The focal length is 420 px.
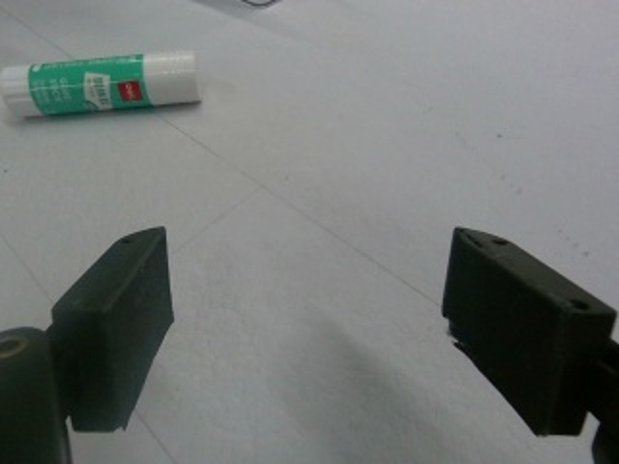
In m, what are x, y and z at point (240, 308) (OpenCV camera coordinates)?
(-0.024, 0.027, 0.144)

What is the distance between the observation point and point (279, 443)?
4.66 inches

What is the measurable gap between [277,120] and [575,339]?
0.167 metres

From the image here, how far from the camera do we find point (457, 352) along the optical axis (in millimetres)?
138

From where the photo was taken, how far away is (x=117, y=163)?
189 mm

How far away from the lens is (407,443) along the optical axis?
0.120 metres

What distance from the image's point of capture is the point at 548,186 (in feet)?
0.608

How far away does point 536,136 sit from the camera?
8.10 inches

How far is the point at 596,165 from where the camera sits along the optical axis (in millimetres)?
195

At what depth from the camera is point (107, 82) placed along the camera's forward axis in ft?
0.639

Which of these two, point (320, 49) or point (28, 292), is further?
point (320, 49)

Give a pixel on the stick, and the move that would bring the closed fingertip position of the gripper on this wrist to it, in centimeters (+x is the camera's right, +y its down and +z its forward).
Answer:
(99, 84), offset (-10.0, -8.1, 8.2)

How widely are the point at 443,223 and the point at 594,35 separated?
187 millimetres

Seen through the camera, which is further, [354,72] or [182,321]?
[354,72]

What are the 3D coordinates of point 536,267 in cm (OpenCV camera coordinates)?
(4.2, 0.7, 8.2)

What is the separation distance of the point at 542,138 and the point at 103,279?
203mm

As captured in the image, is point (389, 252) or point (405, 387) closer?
point (405, 387)

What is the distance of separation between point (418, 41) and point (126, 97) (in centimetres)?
17.2
